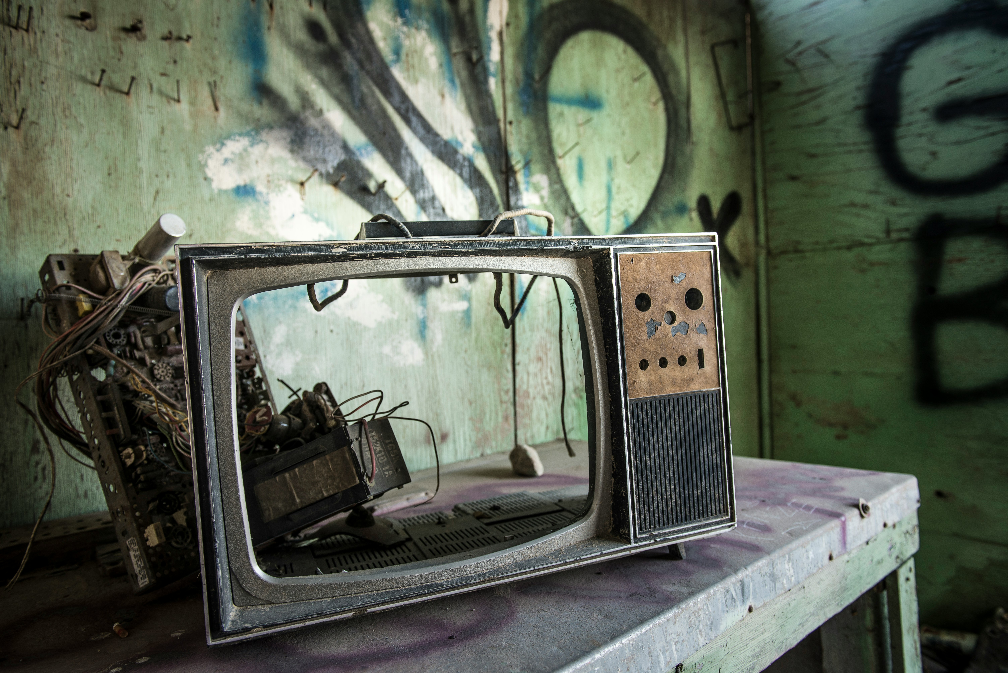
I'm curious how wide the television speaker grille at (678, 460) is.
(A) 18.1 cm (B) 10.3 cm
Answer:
(B)
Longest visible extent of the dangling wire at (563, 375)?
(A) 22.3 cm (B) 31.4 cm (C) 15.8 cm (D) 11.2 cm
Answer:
(A)
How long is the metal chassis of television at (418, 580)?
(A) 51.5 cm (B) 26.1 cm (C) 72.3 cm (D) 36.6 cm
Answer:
(A)
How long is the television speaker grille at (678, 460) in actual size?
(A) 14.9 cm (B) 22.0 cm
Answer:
(A)
